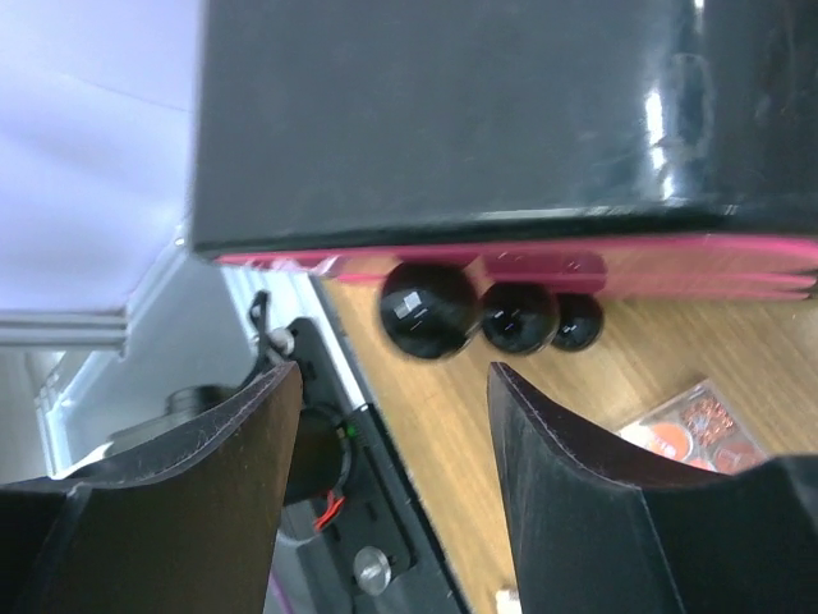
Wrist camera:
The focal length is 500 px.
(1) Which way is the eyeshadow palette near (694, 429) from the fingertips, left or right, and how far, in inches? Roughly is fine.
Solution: Just about 5 in right.
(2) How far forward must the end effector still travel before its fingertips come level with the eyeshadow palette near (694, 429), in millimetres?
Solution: About 24 mm.
